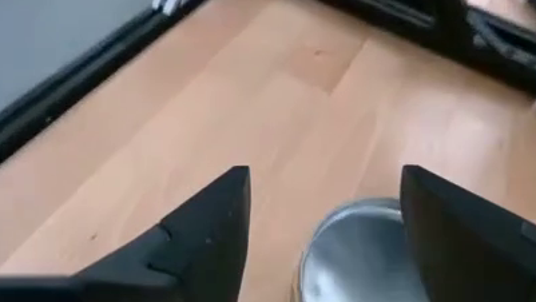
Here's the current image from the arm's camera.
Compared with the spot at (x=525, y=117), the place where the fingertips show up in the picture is lower.
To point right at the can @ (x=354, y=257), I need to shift 1.0 cm right and 3.9 cm down.
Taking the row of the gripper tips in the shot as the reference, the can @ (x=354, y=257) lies below it.
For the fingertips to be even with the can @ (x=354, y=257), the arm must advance 2.4 cm.
